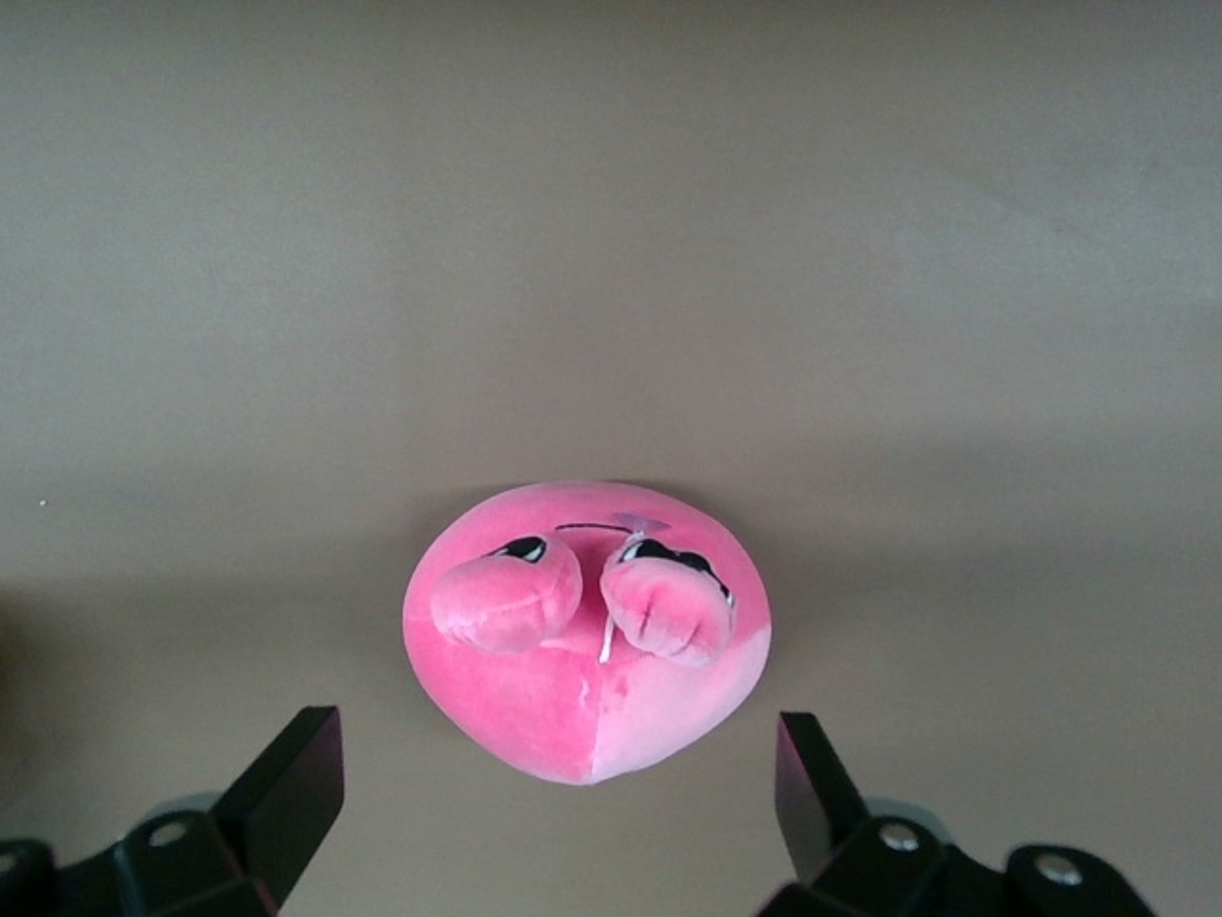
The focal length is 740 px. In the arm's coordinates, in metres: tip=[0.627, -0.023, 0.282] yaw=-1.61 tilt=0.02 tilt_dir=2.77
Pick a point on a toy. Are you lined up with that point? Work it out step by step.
Toy: at (587, 625)
Where the gripper would land: (588, 560)
Gap right in the image ≈ -0.001 m
Gap up in the image ≈ -0.024 m
Image right, in the arm's axes = (cos(yaw), sin(yaw)) = (cos(-1.61), sin(-1.61)) = (-0.039, -0.999)
Image up, in the arm's axes = (-sin(yaw), cos(yaw)) = (0.999, -0.039)
Move = gap right × image right + gap up × image up = -0.001 × (-0.039, -0.999) + (-0.024) × (0.999, -0.039) = (-0.024, 0.002) m
Target = tip + move = (0.627, -0.023) + (-0.024, 0.002) = (0.603, -0.021) m
Length of the move = √((-0.024)² + 0.002²) = 0.024 m
Lined up (within 0.02 m)? 0.024 ≥ 0.02, so no
